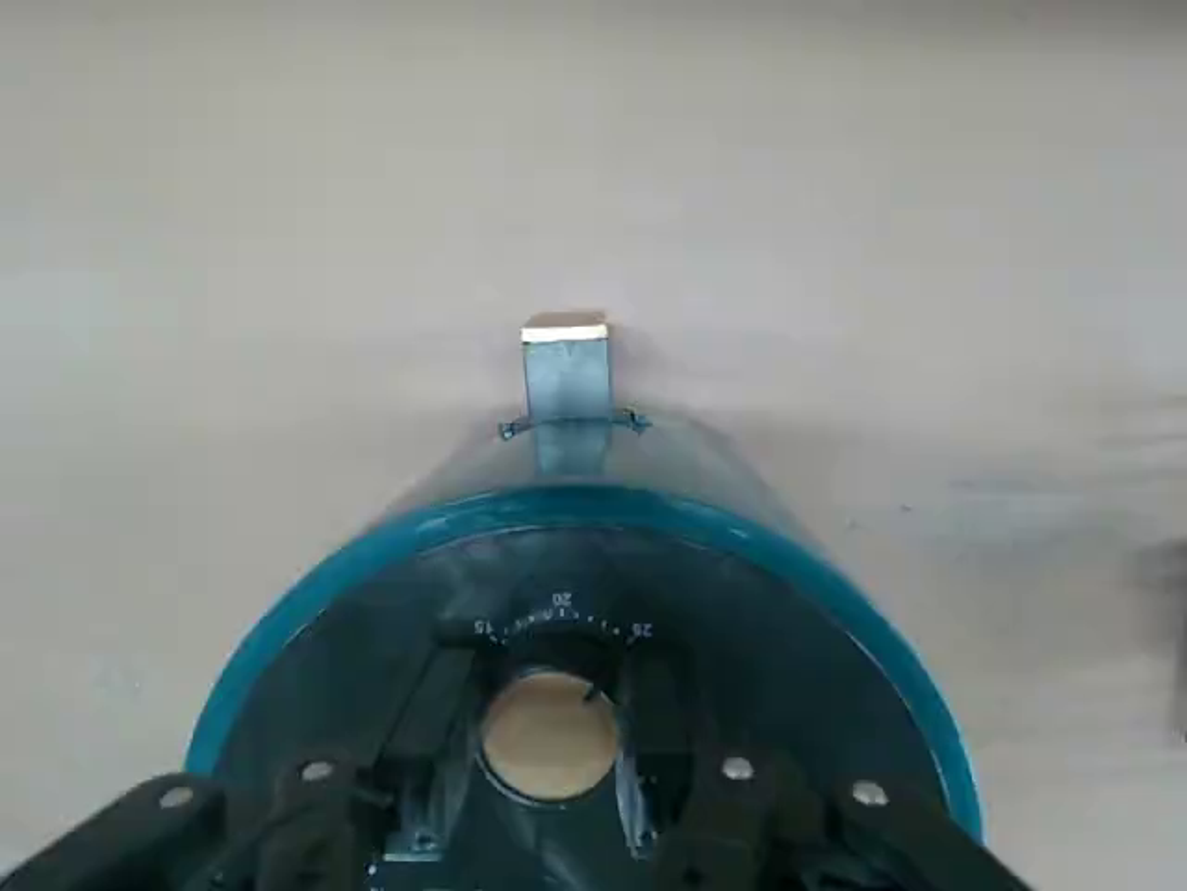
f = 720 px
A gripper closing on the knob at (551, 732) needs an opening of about 3.0 cm.
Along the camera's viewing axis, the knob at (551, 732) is 15.5 cm out.
